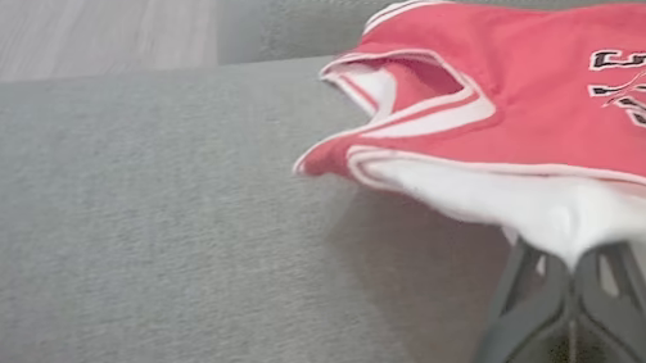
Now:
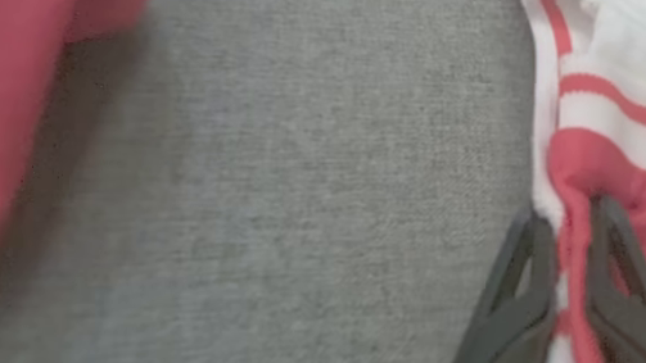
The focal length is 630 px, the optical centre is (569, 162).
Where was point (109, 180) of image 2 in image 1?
out of view
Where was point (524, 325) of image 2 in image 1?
on the gripper
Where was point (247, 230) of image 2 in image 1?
out of view
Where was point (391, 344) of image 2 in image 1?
out of view
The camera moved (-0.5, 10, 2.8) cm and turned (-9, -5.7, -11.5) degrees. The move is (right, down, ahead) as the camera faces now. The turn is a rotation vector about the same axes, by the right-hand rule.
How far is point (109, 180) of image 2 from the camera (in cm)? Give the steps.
Same point in image 1: out of view, so can't triangulate
Estimated depth ≈ 11.3 cm
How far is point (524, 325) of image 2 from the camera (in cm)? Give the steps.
Same point in image 1: it moves with the camera, so can't triangulate
Estimated depth ≈ 7.5 cm
